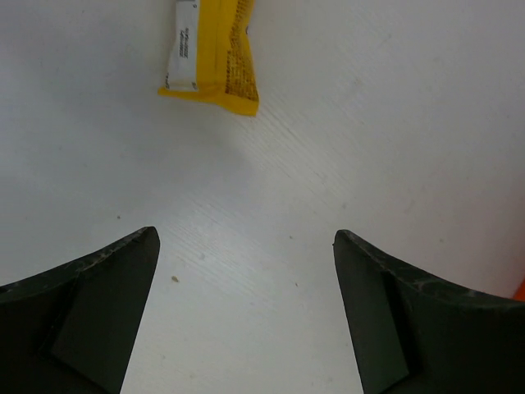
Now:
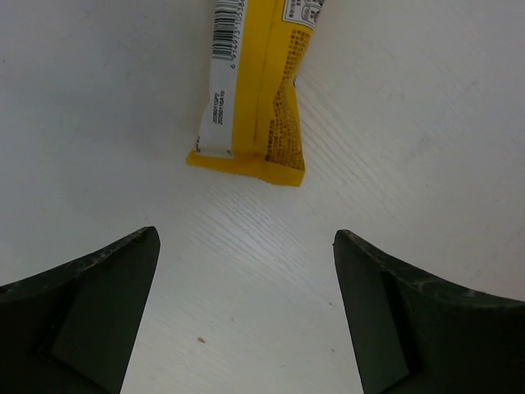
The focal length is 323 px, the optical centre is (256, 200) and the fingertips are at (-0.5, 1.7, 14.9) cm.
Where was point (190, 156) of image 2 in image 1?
[161, 90]
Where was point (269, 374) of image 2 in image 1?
[240, 314]
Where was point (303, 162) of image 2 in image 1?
[257, 92]
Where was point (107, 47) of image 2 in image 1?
out of view
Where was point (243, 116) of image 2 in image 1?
[205, 49]
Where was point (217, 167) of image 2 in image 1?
[184, 97]
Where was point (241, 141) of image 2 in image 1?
[204, 72]
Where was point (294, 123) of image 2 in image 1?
[248, 60]
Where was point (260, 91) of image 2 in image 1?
[217, 27]
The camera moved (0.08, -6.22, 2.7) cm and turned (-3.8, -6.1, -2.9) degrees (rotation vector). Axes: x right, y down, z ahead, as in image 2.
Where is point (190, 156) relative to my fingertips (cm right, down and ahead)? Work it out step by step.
Match in image 1: (161, 90)
Lens distortion: small
With the camera's turn undone = (161, 90) rotated by (3.8, 6.1, 2.9) degrees = (202, 65)
Parallax in y = 65 − 156 = -91 px
Pixels from centre = 65 − 200 = -135 px
Depth = (focal length × move down − pixels from centre × move ahead) / parallax = (323 × (-6.22) − (-135) × 2.7) / (-91) = (-2009.06 − (-364.5)) / (-91) = -1644.56 / (-91) = 18.1 cm
Right of the camera = (x − centre x) × depth / focal length = (190 − 256) × 18.1 / 323 = -3.7 cm
Down from the camera = (y − centre y) × depth / focal length = (156 − 200) × 18.1 / 323 = -2.5 cm
From the fingertips = (right, down, depth) − fingertips = (-3.7, -2.5, 18.1) − (-0.5, 1.7, 14.9) = (-3.2, -4.2, 3.2) cm
Is that point where the fingertips would close? no
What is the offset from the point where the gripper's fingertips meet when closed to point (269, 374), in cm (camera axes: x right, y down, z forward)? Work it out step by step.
Match in image 1: (240, 314)
Lens distortion: small
With the camera's turn undone = (240, 314) rotated by (3.8, 6.1, 2.9) degrees = (269, 290)
Parallax in y = 290 − 374 = -84 px
Pixels from centre = 290 − 200 = 90 px
Depth = (focal length × move down − pixels from centre × move ahead) / parallax = (323 × (-6.22) − 90 × 2.7) / (-84) = (-2009.06 − 243) / (-84) = -2252.06 / (-84) = 26.8 cm
Right of the camera ≈ 1.1 cm
Down from the camera ≈ 14.6 cm
From the fingertips = (right, down, depth) − fingertips = (1.1, 14.6, 26.8) − (-0.5, 1.7, 14.9) = (1.6, 12.9, 11.9) cm
Is that point where the fingertips would close? no
